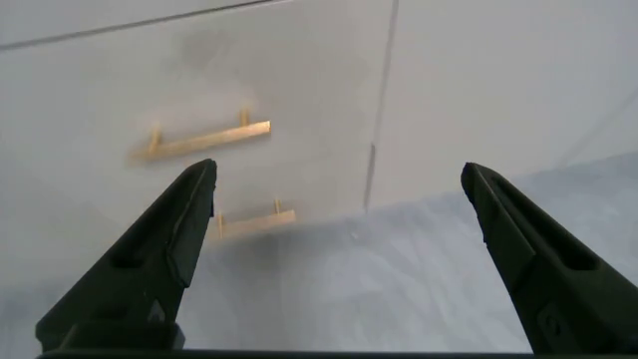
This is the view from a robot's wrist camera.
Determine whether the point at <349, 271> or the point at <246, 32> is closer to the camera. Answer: The point at <246, 32>
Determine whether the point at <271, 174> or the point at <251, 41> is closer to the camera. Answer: The point at <251, 41>
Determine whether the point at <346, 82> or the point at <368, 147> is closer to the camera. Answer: The point at <346, 82>
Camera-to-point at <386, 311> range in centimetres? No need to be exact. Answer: About 66 centimeters
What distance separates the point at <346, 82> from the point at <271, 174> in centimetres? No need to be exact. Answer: About 20 centimeters
